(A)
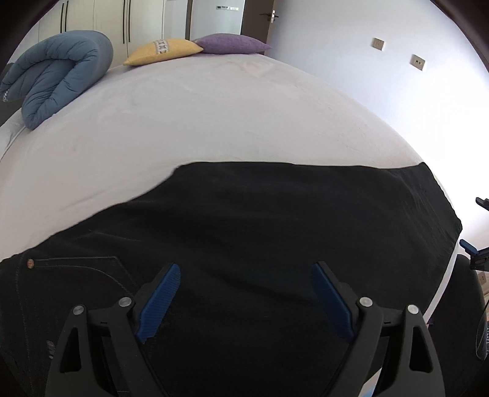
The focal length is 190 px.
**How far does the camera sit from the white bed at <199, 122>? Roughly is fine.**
about 0.28 metres

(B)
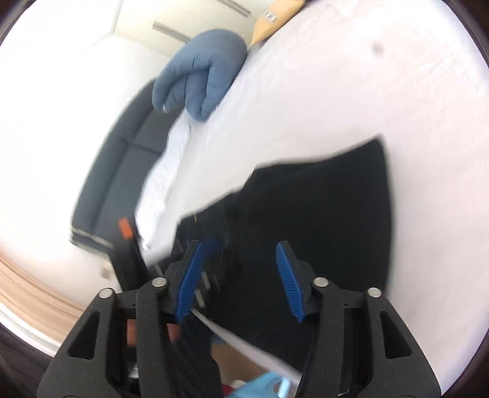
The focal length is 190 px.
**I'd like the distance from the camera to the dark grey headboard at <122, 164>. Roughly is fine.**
about 1.34 metres

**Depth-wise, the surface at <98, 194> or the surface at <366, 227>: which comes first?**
the surface at <366, 227>

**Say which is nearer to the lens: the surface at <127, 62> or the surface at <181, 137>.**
the surface at <181, 137>

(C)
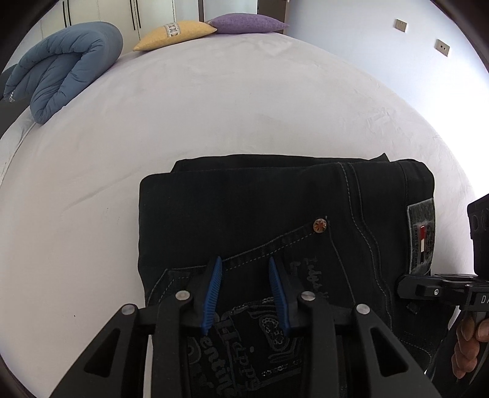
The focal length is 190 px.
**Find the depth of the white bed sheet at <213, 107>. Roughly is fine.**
about 0.24 metres

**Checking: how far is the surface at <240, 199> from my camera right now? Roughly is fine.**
about 0.15 metres

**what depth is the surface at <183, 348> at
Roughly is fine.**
about 0.05 metres

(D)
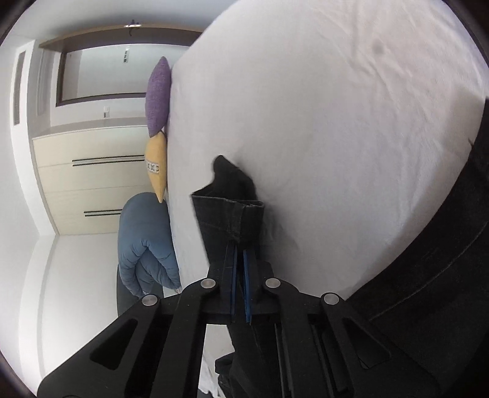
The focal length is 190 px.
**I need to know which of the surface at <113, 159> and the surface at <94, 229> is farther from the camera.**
the surface at <94, 229>

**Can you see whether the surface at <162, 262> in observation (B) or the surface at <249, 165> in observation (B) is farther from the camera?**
the surface at <249, 165> in observation (B)

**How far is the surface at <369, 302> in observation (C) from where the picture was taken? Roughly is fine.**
about 0.12 metres

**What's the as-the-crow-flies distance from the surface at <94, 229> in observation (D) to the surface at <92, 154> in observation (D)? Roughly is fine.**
about 1.03 metres

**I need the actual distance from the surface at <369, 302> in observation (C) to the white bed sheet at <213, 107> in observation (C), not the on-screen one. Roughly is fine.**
about 0.30 metres

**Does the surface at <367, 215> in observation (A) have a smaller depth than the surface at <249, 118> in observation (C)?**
yes

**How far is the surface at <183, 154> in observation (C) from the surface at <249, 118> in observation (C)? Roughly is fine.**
about 0.10 metres

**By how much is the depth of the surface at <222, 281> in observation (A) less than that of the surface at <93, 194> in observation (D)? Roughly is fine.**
1.65 metres

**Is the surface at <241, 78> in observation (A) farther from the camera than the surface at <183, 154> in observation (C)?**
yes

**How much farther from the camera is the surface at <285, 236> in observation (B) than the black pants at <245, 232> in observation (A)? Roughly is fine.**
0.04 metres

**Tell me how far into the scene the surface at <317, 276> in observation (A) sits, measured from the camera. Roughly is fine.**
about 0.10 metres

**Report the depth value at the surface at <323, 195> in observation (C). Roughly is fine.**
about 0.15 metres

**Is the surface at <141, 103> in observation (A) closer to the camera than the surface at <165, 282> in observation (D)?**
yes

